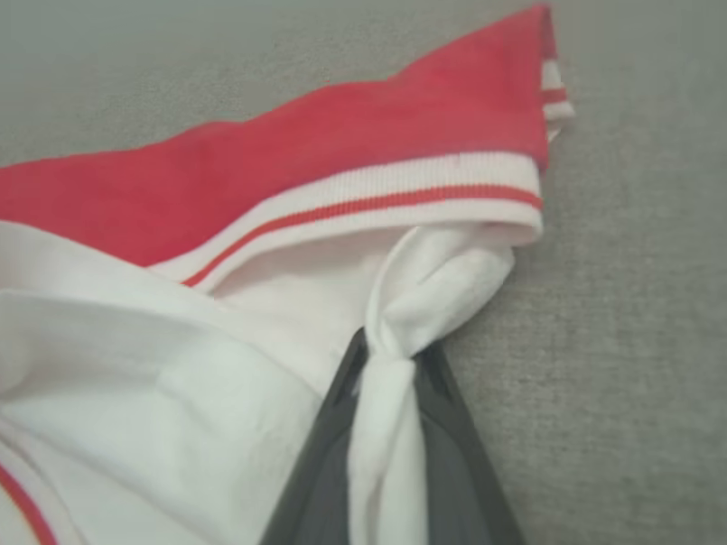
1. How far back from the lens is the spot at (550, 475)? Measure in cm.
7.7
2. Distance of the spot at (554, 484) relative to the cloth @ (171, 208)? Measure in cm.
13.6
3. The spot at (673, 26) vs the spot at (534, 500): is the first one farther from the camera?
Yep
